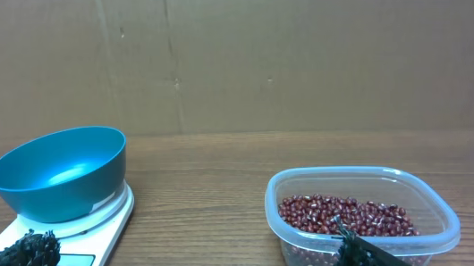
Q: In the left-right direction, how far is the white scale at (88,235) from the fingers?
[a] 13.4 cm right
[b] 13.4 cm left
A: b
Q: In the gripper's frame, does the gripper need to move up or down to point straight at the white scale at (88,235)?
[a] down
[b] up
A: a
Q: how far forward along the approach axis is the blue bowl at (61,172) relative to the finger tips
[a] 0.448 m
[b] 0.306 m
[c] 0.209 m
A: b
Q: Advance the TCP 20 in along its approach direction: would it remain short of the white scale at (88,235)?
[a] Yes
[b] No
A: b
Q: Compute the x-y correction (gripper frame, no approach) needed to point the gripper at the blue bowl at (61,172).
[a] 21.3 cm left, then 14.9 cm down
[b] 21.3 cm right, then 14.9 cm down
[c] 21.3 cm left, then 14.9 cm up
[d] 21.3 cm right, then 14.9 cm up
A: a
